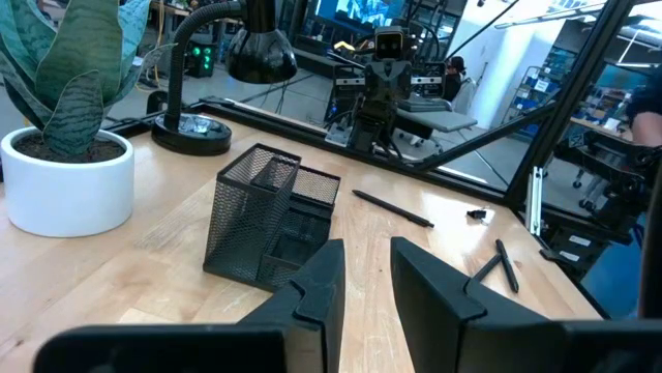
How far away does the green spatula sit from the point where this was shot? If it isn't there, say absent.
absent
What's nearer the camera in this picture, the surface at column 520, row 172 or the organizer? If it isn't there, say absent.
the organizer
